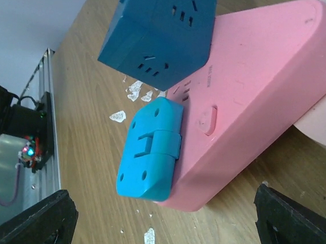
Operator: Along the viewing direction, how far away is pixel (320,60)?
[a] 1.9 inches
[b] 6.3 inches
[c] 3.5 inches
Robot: c
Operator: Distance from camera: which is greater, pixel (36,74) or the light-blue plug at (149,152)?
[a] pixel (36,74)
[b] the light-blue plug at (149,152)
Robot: a
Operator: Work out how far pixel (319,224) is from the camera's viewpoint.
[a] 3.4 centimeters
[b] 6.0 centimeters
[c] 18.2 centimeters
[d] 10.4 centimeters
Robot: b
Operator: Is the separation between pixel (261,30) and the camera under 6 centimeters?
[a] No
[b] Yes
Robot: a
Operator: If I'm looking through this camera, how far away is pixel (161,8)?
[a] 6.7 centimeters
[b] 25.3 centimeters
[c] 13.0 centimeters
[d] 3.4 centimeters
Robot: c
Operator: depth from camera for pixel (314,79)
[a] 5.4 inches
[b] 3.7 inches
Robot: b
